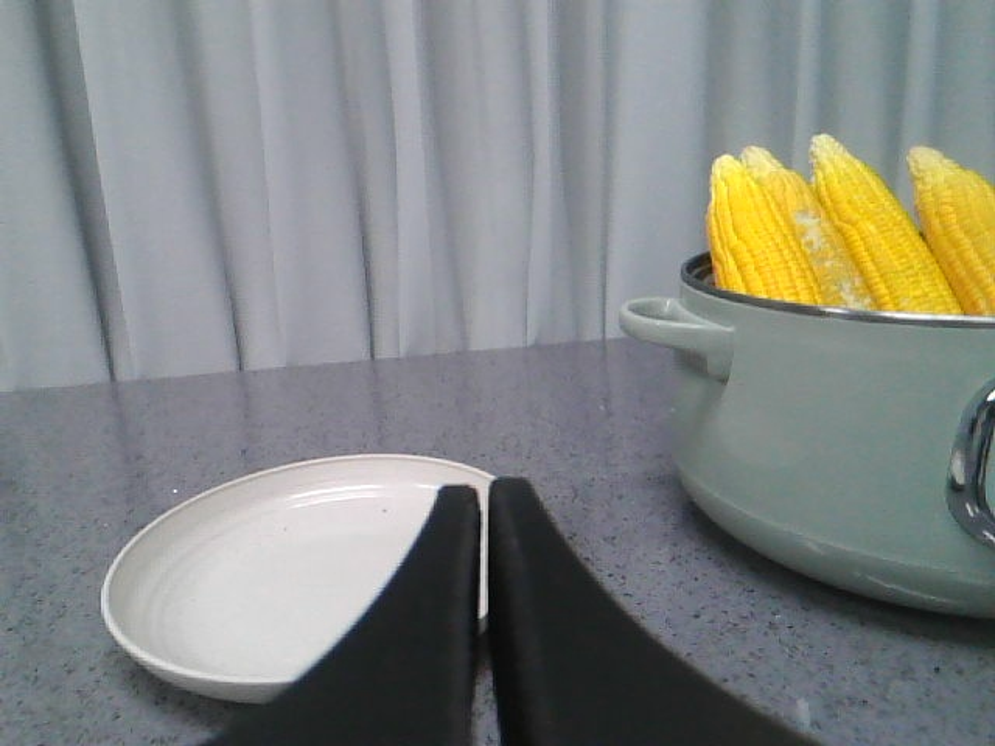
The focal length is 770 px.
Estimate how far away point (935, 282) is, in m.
0.427
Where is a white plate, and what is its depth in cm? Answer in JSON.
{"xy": [229, 594], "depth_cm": 36.5}
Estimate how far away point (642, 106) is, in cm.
75.4
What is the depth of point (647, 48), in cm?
74.1
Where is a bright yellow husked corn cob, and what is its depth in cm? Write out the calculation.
Location: (904, 275)
Edges: (848, 246), (906, 214)
Span in the image = sqrt((906 - 848)**2 + (246 - 214)**2) = 66 px
Actual span ~ 3.8 cm
Distance from the camera = focal length * actual span / span in the image = 770 * 3.8 / 66 = 44.3 cm
